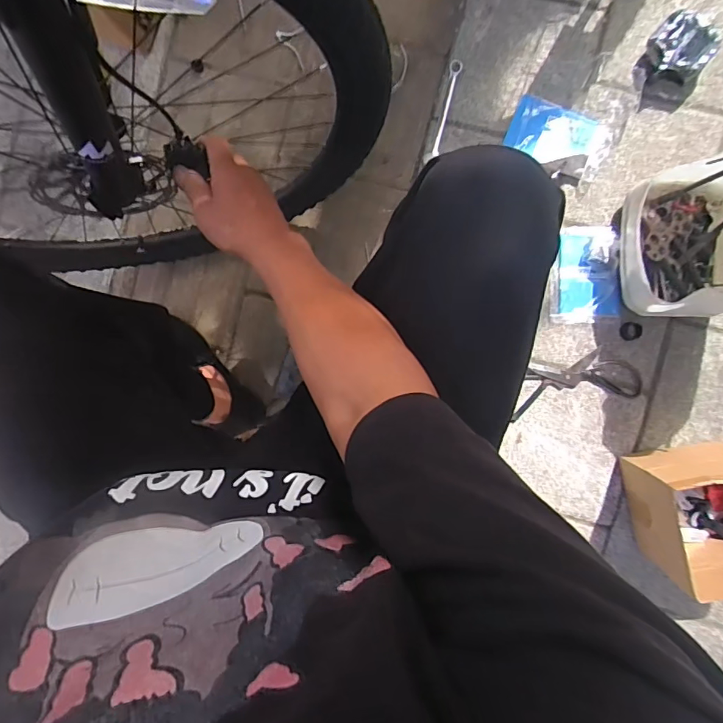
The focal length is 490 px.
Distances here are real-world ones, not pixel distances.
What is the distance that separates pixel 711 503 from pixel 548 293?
1.478 ft

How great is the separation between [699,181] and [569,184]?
18.7 centimetres

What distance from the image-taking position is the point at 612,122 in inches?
32.21

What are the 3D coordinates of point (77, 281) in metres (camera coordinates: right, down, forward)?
(-0.532, -0.149, 0.907)

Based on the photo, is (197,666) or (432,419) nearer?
(197,666)

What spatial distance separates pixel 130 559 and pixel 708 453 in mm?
898

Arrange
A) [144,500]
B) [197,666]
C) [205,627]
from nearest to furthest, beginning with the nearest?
[197,666], [205,627], [144,500]

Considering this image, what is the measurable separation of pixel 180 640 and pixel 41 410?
1.205 ft

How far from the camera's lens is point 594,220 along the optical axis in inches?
33.15

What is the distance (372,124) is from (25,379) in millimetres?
504

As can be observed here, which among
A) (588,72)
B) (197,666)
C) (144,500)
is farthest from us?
(588,72)

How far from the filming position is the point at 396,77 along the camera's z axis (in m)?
0.86

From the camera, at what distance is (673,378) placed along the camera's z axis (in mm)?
838

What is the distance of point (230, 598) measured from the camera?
0.29 meters

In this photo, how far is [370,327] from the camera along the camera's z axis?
0.37 meters

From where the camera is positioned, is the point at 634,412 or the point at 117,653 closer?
the point at 117,653

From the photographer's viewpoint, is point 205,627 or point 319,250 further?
point 319,250

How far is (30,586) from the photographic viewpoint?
279mm

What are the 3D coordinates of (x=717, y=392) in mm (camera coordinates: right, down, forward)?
(602, 53, 819)

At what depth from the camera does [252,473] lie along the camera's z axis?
41.5cm

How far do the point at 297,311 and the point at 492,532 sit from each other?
257mm

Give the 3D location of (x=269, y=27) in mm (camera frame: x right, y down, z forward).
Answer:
(-164, -599, 869)

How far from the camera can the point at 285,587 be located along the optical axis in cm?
26.7
